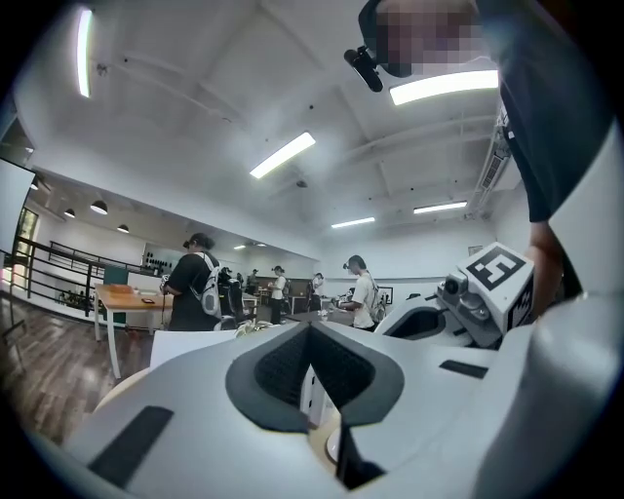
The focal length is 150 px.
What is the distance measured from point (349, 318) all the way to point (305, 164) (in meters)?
3.070

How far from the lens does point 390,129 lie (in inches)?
74.92

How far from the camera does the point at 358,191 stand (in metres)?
3.566

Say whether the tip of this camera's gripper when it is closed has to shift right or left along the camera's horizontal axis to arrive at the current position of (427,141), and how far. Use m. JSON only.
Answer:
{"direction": "right", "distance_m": 2.011}

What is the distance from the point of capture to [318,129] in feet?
7.020

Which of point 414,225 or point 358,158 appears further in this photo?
point 414,225

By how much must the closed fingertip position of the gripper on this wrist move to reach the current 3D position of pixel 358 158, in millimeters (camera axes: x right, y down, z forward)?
(940, -1861, 2462)

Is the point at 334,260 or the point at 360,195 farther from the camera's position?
the point at 334,260

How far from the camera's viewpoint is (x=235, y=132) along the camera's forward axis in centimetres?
217.5

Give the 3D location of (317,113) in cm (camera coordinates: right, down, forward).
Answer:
(11.2, -218.5, 186.6)

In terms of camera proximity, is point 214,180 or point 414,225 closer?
point 214,180

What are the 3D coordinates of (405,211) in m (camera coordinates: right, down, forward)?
(2.880, -1.173, 3.963)

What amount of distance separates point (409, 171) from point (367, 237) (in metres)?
2.737

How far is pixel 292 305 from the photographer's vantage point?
5.855 metres

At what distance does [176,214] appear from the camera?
2.194 metres

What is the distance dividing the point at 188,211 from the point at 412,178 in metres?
4.840

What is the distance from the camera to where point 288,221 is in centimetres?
468.0

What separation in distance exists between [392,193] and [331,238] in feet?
9.699

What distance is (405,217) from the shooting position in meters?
4.048

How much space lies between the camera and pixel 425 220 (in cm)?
382.2

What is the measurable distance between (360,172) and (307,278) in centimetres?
448.7

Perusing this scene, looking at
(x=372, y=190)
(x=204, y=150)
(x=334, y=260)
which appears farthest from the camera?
(x=334, y=260)

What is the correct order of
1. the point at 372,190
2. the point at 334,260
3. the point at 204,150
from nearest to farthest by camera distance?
the point at 204,150, the point at 372,190, the point at 334,260

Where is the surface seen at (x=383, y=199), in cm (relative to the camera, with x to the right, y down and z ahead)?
(201.1, -138.1, 369.2)

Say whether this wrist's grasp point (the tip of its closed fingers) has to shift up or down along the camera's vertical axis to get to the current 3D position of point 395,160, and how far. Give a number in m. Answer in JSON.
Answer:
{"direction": "up", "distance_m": 1.861}

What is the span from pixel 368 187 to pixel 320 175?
122.7cm

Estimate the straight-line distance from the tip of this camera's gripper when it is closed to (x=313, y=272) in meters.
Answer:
6.081
